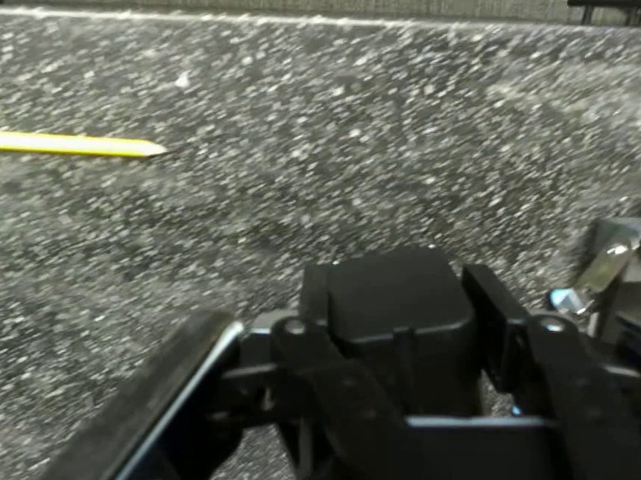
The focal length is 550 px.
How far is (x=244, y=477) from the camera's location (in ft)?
1.205

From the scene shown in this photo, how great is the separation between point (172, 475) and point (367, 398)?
3.4cm

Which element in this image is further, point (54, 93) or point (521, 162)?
point (521, 162)

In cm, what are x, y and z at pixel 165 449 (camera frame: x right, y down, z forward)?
(-2.6, 3.5, 9.0)

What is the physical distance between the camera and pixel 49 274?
289 mm

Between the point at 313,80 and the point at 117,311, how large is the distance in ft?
0.545

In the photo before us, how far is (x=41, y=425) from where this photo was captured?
1.063 ft

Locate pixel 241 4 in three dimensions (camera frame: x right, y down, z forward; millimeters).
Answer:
(-155, -466, 1079)

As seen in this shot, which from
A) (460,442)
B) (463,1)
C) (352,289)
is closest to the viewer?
(460,442)

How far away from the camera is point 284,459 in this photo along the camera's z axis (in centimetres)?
36.7

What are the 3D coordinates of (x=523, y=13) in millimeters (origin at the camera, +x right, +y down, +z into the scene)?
(439, -491, 1202)

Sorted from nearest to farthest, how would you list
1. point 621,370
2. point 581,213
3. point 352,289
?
point 621,370 → point 352,289 → point 581,213

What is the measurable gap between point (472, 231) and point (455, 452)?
0.813 feet

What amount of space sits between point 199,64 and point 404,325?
18.2cm

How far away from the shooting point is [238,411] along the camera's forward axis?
11.4cm

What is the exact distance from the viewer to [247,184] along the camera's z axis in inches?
11.39

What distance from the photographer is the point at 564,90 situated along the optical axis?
300 millimetres

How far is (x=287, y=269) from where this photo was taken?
0.313 meters

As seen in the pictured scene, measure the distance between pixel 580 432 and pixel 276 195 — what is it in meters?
0.224

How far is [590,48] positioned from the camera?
294 mm

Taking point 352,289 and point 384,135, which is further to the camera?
point 384,135

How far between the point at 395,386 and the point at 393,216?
182mm

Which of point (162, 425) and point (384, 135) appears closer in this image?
point (162, 425)
